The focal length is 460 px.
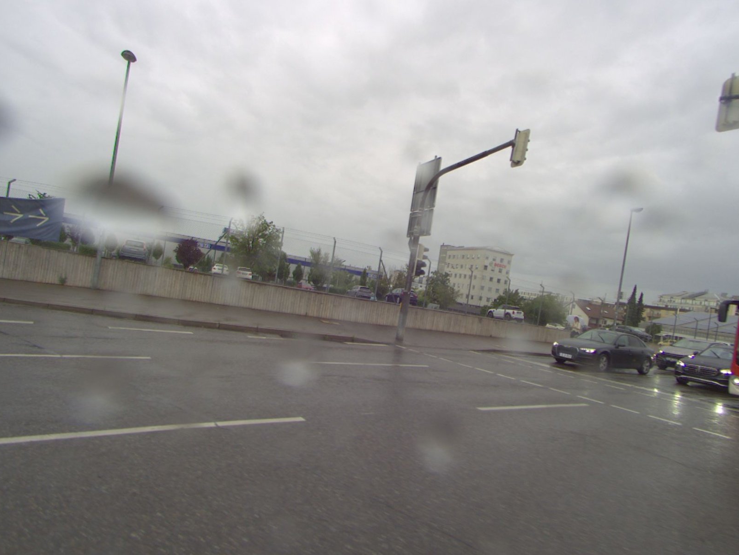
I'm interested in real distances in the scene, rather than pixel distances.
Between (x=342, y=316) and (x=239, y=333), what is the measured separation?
19.7 feet

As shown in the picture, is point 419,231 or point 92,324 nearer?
point 92,324

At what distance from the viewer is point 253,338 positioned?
36.8ft

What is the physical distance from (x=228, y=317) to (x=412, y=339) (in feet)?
21.1

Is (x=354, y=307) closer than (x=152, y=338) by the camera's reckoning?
No

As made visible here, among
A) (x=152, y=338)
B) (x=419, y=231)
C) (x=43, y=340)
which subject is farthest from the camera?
(x=419, y=231)

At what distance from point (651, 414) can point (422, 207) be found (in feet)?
31.3

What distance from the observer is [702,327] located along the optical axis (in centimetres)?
3044

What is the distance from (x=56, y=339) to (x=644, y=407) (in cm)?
1107

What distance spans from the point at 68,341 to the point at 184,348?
1816 millimetres

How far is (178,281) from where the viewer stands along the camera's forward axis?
16.5 metres

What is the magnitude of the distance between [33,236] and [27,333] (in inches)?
411

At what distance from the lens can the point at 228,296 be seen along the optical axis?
16632 millimetres

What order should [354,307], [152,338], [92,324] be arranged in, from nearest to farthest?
[152,338], [92,324], [354,307]

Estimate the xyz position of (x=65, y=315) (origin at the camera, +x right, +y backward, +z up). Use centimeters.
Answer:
(-709, -1082, -86)

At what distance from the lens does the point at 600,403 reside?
876 centimetres

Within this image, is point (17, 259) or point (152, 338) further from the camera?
point (17, 259)

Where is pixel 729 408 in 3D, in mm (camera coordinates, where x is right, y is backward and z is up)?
(8665, -10656, -3027)

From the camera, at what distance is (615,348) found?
15809 mm

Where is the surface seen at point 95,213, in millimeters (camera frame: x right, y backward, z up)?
(-9631, -16393, 2164)

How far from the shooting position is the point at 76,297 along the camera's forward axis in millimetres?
13656

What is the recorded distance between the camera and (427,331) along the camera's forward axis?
62.8 ft

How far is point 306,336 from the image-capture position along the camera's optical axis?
43.4 feet
